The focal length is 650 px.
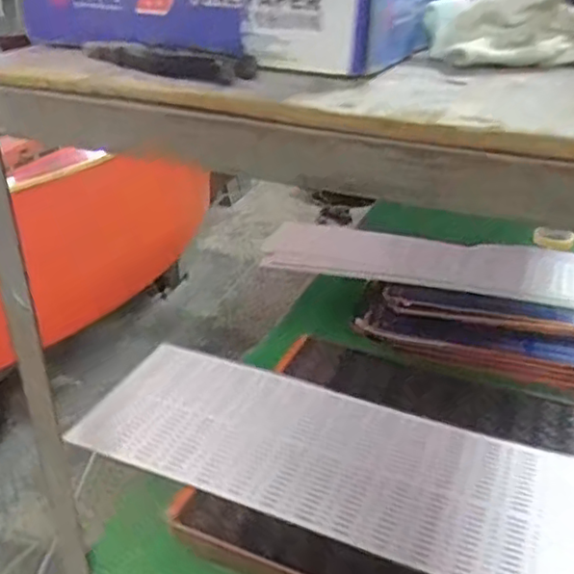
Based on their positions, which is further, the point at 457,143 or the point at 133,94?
the point at 133,94

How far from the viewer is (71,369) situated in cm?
242.4

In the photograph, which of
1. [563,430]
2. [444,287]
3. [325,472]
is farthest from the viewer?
[444,287]

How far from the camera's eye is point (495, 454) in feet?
3.212

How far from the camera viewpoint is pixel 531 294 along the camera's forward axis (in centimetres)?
124.4

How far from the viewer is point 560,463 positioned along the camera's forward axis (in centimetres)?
100.8

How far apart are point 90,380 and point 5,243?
6.562 ft

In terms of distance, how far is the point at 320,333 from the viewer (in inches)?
48.96

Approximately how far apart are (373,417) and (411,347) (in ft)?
0.773

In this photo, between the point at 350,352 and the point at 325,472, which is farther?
the point at 350,352

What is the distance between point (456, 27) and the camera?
1.690ft

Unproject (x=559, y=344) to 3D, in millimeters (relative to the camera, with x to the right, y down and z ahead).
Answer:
(492, 105, 1204)

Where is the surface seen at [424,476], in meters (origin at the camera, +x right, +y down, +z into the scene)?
(0.194, 0.268, 0.918)

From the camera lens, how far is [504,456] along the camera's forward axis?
3.201ft

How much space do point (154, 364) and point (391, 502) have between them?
45.4 centimetres

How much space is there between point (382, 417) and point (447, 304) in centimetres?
35.2

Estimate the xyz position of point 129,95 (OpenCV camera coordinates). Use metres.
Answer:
(-0.108, -0.130, 0.449)

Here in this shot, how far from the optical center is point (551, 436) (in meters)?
1.032

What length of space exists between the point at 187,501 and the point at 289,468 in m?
0.164

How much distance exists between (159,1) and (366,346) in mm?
829

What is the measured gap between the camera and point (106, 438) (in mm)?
968

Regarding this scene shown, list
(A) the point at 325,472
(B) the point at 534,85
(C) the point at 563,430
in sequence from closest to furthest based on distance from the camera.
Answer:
(B) the point at 534,85 < (A) the point at 325,472 < (C) the point at 563,430

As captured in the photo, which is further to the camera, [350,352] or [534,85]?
[350,352]
